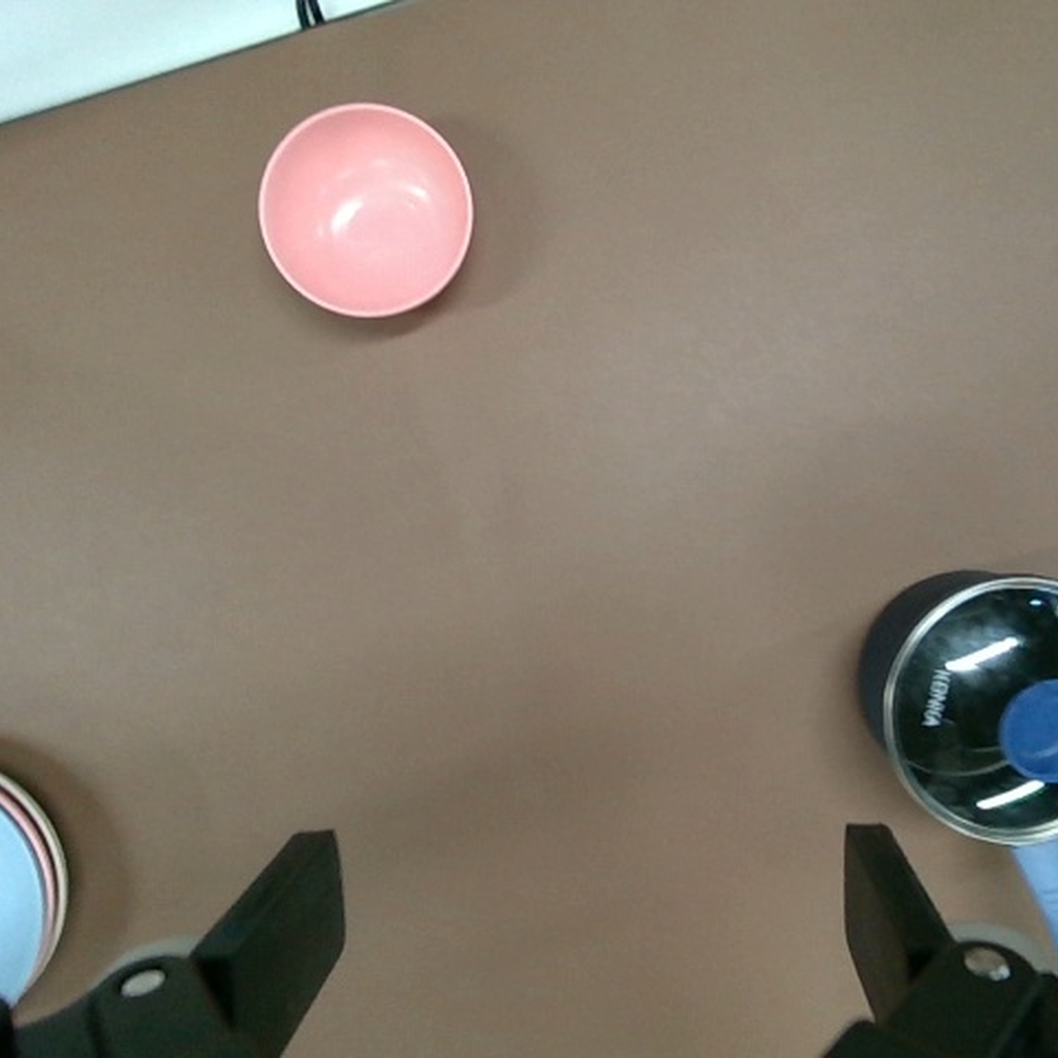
If air were blown at the pink plate at (364, 192) from the outside inward toward the photo's middle, which way would the pink plate at (364, 192) be pushed, left or right?
Right.
In a 1x2 grid whose cells are indexed by increasing x, which cell contains the pink plate at (364, 192), column 0 or column 1?
Column 0.
